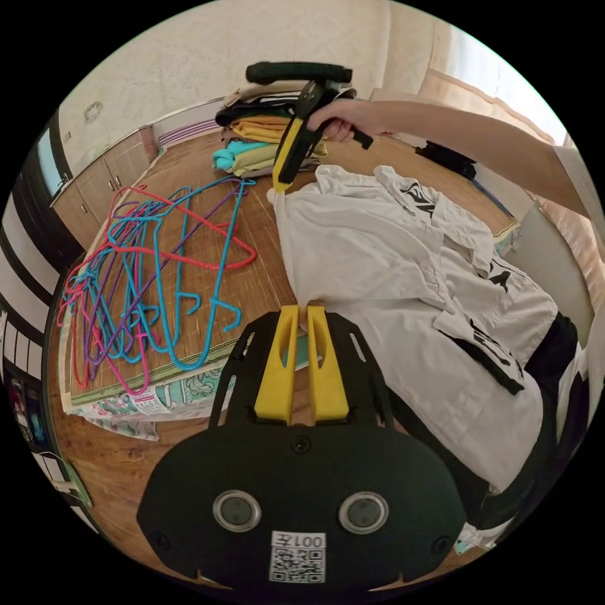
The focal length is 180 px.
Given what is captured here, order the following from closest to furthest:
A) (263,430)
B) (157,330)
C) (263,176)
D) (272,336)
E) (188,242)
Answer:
(263,430) < (272,336) < (157,330) < (188,242) < (263,176)

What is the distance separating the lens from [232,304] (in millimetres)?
222

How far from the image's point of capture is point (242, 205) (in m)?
0.336

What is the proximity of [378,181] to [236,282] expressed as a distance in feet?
1.449

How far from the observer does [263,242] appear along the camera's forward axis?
0.275 metres

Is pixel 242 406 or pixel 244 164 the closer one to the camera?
pixel 242 406

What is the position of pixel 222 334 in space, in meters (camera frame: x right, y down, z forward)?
(-0.102, 0.033, 0.202)

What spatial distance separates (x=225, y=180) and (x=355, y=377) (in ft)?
1.727

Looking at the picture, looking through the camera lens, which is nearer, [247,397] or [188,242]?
[247,397]

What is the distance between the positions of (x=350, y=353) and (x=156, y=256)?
281 millimetres

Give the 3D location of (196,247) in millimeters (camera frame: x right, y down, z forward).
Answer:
(-197, -109, 272)

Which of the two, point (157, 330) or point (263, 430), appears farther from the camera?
point (157, 330)

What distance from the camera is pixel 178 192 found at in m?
0.385

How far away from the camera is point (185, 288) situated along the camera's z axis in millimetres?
230

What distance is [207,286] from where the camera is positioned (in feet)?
0.766

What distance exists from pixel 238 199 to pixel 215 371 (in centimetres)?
32.8

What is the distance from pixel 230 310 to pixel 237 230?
0.547 feet

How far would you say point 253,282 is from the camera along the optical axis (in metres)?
0.238

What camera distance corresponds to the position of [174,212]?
1.071 feet

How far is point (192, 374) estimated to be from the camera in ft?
0.599

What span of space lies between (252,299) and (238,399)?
0.175 metres

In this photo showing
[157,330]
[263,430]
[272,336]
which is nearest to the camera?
[263,430]

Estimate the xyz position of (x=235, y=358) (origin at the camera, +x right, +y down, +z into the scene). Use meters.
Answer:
(-0.035, 0.025, 0.082)
